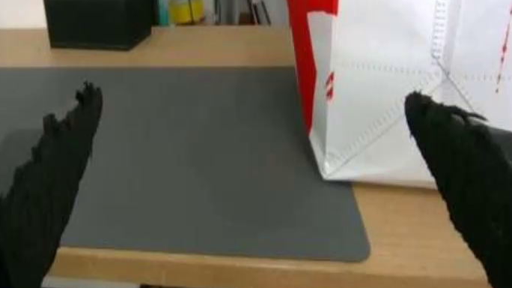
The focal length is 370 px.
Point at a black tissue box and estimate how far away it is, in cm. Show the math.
Location: (86, 19)
Opposite edges: (46, 17), (152, 16)
Span in pixels = √((152 - 46)² + (17 - 16)²) = 106 px
Physical span ≈ 23.2 cm
Depth = focal length × physical span / span in pixels = 370 × 23.2 / 106 = 81.0 cm
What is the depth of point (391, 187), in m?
0.391
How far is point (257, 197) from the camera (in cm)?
38.7
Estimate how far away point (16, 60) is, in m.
0.765
